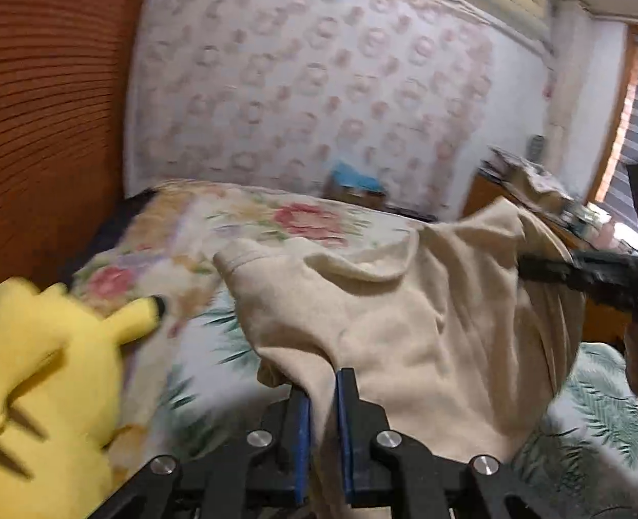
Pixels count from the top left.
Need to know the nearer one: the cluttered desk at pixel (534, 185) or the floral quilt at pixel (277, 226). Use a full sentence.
Between the cluttered desk at pixel (534, 185) and the floral quilt at pixel (277, 226), the one more in the foreground is the floral quilt.

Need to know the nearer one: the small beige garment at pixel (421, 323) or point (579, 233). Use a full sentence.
Between the small beige garment at pixel (421, 323) and point (579, 233), the one more in the foreground is the small beige garment at pixel (421, 323).

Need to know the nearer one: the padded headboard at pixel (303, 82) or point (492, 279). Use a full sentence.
Between the padded headboard at pixel (303, 82) and point (492, 279), the one more in the foreground is point (492, 279).

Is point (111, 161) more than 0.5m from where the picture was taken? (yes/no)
Yes

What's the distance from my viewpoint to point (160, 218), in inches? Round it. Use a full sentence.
Seen from the camera, point (160, 218) lies at a depth of 34in.

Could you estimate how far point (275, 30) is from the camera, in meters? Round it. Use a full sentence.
Point (275, 30) sits 1.47m from the camera.

